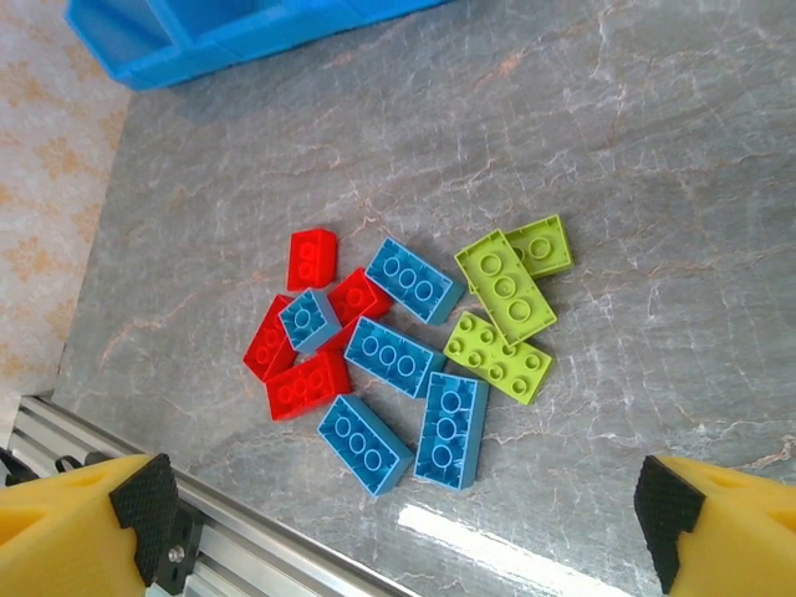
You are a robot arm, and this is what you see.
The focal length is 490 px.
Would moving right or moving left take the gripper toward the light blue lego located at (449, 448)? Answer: right
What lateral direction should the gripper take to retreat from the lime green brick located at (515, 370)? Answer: left
